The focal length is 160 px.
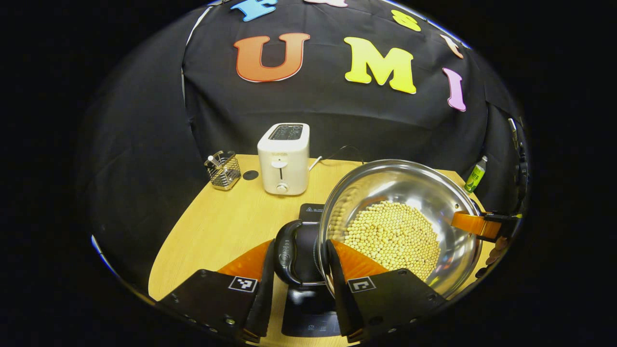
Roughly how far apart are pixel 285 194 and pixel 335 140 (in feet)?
1.214

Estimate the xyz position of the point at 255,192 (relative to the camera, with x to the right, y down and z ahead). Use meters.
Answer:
(-0.142, 0.050, 0.407)

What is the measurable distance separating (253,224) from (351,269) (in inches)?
11.09

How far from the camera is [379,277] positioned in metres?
0.062

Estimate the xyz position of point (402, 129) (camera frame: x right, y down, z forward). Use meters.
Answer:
(0.434, -0.239, 0.575)

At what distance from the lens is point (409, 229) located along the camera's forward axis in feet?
0.611

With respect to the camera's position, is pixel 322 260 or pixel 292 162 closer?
pixel 322 260

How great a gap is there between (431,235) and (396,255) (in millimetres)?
95

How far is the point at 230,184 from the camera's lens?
1.315ft

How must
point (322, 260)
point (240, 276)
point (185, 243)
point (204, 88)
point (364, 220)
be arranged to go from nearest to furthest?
point (240, 276) < point (322, 260) < point (364, 220) < point (185, 243) < point (204, 88)

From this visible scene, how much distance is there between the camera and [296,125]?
1.511ft

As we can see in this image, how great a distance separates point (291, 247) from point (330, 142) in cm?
58.4

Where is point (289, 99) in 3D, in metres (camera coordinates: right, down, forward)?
(-0.069, -0.340, 0.531)

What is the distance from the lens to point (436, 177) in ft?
0.631

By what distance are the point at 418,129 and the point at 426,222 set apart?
1.938ft

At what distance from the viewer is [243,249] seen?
0.838 ft

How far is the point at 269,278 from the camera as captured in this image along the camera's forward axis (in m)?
0.078

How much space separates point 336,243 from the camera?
12.4cm

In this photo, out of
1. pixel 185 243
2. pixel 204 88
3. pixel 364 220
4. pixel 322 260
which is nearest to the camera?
pixel 322 260

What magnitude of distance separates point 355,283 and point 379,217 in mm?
167

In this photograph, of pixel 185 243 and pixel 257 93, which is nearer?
pixel 185 243

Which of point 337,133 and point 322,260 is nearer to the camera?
point 322,260

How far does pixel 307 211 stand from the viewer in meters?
0.311
